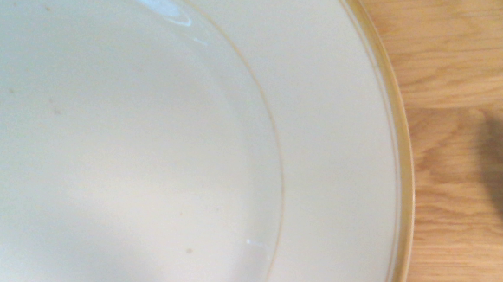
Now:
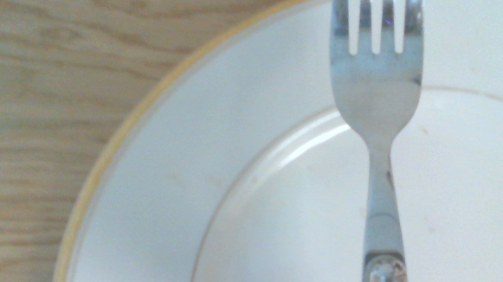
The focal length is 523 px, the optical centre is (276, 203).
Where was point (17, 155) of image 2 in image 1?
out of view
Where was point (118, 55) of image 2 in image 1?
out of view
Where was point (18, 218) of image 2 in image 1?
out of view
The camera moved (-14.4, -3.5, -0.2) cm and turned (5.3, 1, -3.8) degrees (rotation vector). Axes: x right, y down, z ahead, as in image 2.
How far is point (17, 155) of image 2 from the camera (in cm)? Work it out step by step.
Same point in image 1: out of view, so can't triangulate
Estimated depth ≈ 21.8 cm
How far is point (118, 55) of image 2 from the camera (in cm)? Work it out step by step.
Same point in image 1: out of view, so can't triangulate
Estimated depth ≈ 22.0 cm
